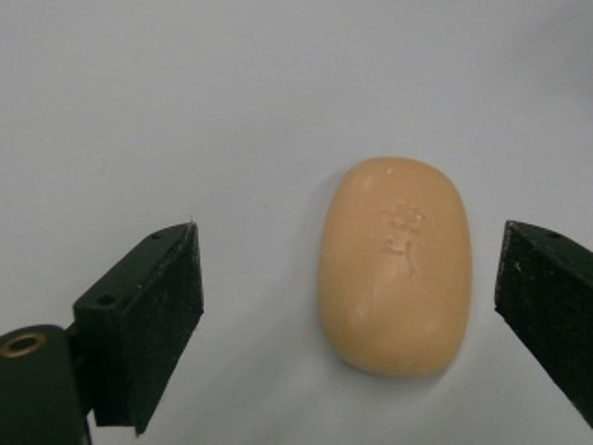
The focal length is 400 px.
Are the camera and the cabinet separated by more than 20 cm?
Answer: can't see any cabinet
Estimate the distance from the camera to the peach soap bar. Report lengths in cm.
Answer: 14.1
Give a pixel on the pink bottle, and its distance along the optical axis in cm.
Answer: not in view
